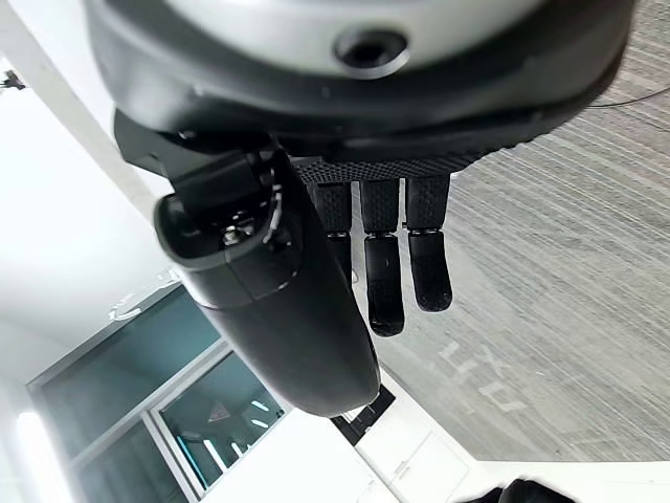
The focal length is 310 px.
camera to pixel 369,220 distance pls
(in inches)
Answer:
It's roughly 5.6 inches from the lens.
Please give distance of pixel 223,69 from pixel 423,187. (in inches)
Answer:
It comes to 3.9 inches.
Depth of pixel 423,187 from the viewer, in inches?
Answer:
Depth: 5.1 inches.
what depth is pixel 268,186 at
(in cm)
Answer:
6.9 centimetres, roughly.
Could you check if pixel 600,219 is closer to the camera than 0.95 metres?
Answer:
yes
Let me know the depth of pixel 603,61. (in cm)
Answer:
It's roughly 4.9 centimetres from the lens.
